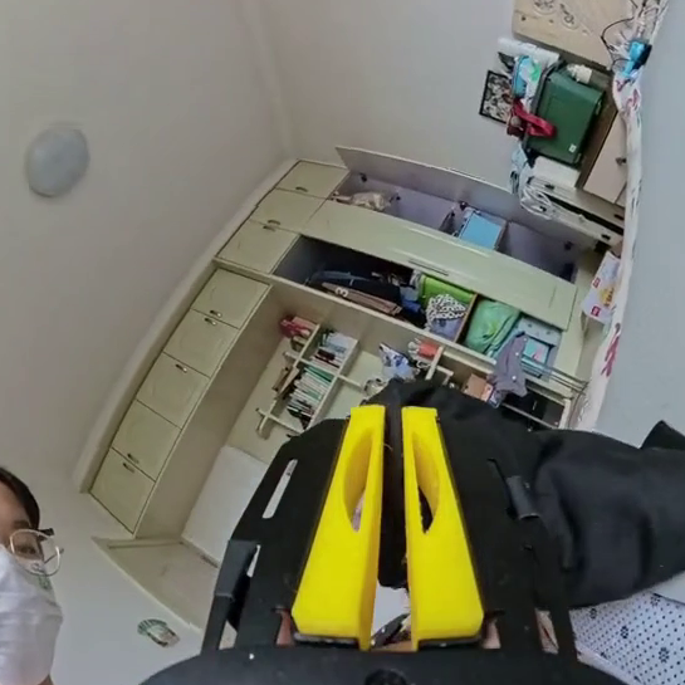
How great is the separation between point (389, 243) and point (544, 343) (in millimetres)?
1661

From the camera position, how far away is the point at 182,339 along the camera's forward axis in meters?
3.200

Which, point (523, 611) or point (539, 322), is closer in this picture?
point (523, 611)

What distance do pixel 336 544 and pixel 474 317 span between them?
10.074ft

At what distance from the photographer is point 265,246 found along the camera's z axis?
11.288ft

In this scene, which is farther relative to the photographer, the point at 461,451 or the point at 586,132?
the point at 586,132

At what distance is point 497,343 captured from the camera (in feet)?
9.069

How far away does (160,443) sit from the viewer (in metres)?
2.771

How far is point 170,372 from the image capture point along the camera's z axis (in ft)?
10.039

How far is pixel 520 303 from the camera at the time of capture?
277.9cm

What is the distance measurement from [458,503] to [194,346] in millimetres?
3370

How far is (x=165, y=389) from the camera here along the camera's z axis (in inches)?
117.88

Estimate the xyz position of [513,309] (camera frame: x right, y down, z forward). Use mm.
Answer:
(1437, -323, 2796)

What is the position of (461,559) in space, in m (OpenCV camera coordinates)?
(0.024, 0.043, 0.059)

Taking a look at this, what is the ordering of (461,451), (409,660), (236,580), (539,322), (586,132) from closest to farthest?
1. (409,660)
2. (236,580)
3. (461,451)
4. (586,132)
5. (539,322)

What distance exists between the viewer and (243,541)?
0.070 metres

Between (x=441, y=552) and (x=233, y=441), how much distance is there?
141.99 inches

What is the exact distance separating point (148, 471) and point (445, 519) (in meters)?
3.272

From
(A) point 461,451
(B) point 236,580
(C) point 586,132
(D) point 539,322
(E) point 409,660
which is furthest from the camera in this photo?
(D) point 539,322

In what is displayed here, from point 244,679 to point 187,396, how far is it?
10.520 feet

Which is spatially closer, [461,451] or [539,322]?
[461,451]

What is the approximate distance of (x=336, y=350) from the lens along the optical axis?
350.4 centimetres

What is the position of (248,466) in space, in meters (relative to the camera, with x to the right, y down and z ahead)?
(-0.936, 1.160, 3.209)
